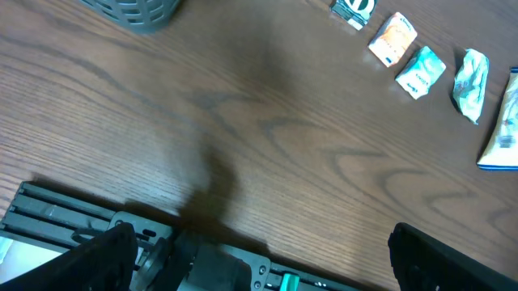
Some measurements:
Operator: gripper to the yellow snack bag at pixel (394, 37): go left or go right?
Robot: right
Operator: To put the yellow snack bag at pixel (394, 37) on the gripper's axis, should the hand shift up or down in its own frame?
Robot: Up.
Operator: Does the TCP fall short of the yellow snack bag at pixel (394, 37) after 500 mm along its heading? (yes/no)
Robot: No.
